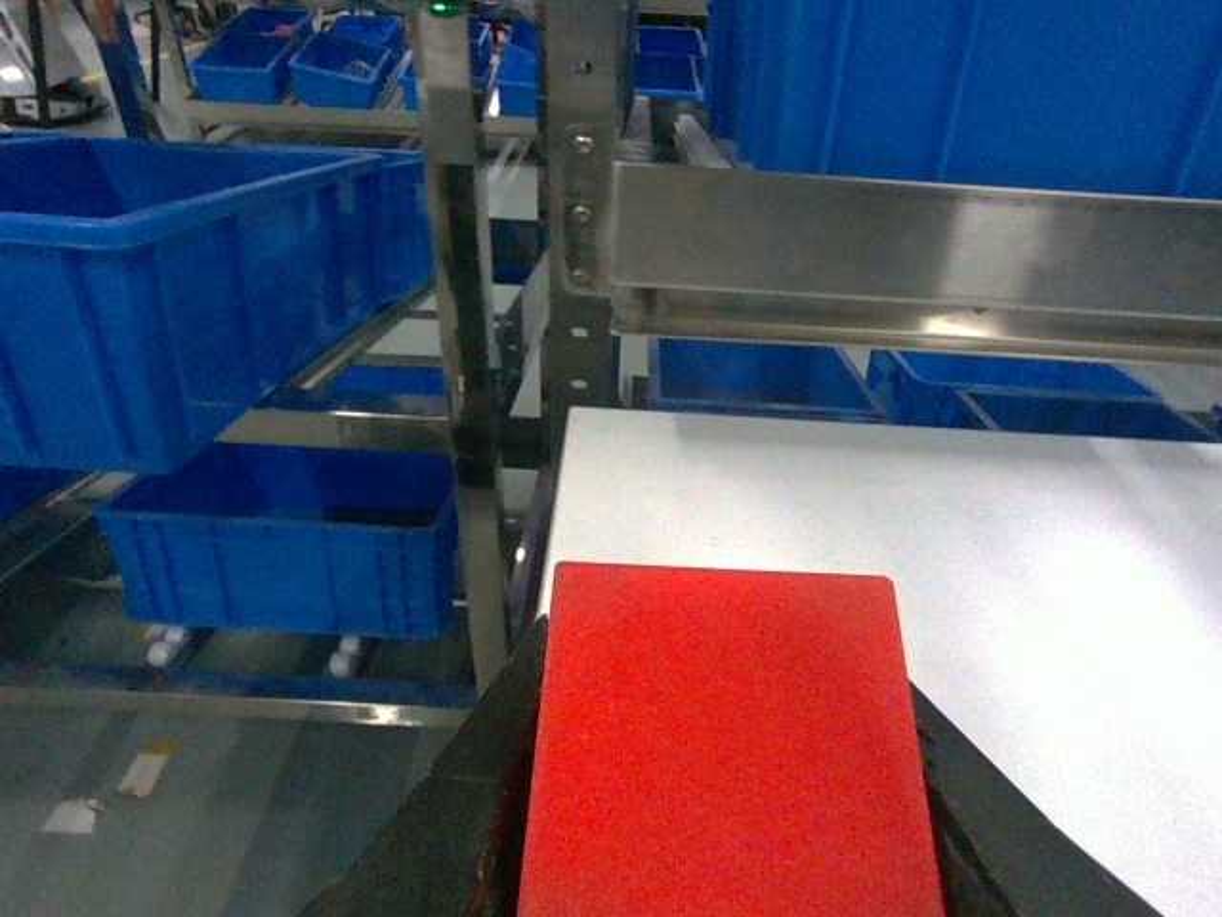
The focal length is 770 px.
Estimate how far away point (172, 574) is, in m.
0.95
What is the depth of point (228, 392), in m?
0.57
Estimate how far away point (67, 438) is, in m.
0.50
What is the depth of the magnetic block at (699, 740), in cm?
7.1
